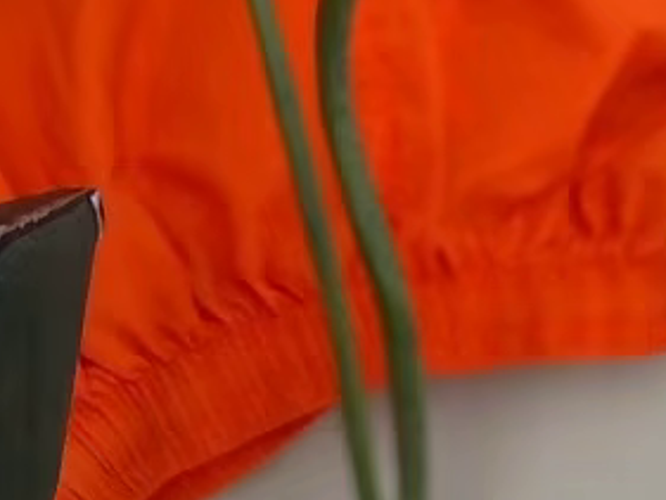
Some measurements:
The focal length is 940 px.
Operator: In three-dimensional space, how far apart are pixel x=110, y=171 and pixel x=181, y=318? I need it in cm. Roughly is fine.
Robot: Roughly 3 cm in a straight line.
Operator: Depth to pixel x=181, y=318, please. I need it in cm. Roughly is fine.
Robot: Approximately 18 cm.
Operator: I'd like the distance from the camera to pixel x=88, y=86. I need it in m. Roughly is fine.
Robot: About 0.18 m from the camera.
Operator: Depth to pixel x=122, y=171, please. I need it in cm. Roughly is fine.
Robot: Pixel x=122, y=171 sits about 18 cm away.
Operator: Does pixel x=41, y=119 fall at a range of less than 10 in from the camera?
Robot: Yes
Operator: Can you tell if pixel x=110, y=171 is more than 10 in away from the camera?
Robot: No
